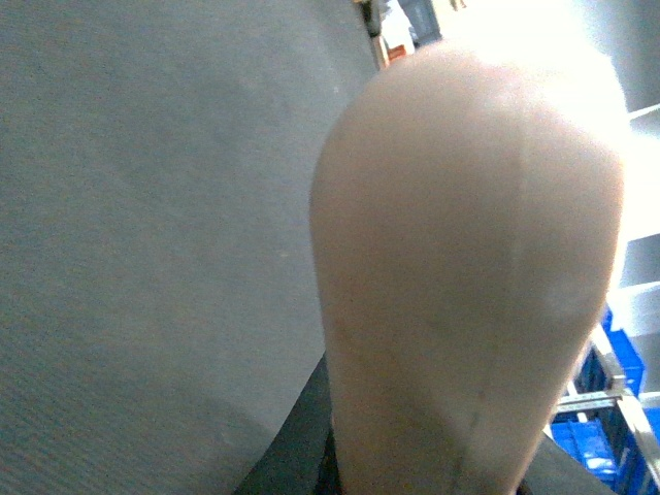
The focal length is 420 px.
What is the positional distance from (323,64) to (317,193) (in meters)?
0.713

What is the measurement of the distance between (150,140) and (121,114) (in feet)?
0.067

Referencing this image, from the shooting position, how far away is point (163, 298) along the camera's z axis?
216 millimetres

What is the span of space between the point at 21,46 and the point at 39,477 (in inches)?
7.26

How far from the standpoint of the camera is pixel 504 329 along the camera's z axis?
0.144 ft

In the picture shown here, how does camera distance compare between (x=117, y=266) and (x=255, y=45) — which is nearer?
(x=117, y=266)

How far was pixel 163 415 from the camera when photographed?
190 millimetres

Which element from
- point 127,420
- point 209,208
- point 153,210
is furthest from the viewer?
point 209,208

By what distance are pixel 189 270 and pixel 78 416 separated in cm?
9.9

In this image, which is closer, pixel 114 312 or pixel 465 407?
pixel 465 407

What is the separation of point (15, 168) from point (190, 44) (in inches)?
7.76

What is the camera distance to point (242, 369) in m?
0.251

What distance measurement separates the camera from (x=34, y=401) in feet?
0.479

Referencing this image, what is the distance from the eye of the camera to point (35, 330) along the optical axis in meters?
0.154

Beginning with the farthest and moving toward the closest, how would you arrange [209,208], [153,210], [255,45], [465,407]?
1. [255,45]
2. [209,208]
3. [153,210]
4. [465,407]

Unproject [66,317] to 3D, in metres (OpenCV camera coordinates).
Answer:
(-0.111, 0.025, 0.166)

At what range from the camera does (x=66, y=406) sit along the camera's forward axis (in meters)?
0.154

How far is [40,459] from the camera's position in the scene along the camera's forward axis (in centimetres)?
14.2

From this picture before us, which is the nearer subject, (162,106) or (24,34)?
(24,34)

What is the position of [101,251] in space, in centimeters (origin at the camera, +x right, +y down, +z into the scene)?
(-11.2, -0.2, 19.1)

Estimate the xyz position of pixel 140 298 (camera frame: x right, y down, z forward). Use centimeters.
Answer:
(-9.8, 2.1, 20.2)

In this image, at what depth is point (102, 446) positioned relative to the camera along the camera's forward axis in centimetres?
16.2

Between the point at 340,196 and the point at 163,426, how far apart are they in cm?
18.4
